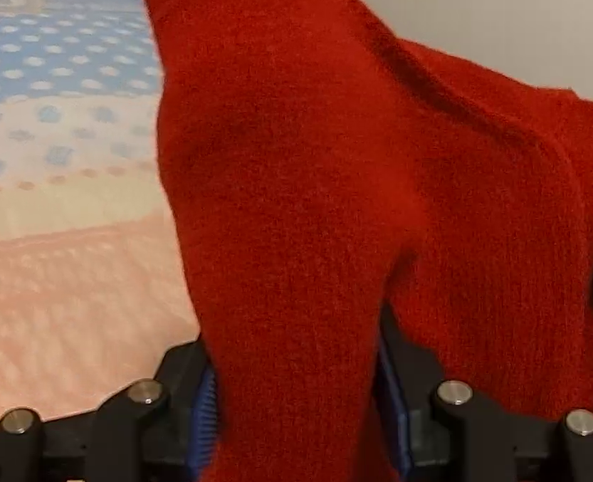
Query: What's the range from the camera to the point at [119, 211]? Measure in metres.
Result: 0.378 m
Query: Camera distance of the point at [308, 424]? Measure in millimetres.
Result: 86 mm
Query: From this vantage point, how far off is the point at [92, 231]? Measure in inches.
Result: 13.7 in
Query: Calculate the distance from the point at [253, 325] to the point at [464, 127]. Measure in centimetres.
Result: 7.5 cm
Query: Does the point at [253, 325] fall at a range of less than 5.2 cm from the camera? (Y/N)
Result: N
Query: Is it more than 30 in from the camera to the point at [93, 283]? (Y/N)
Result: N
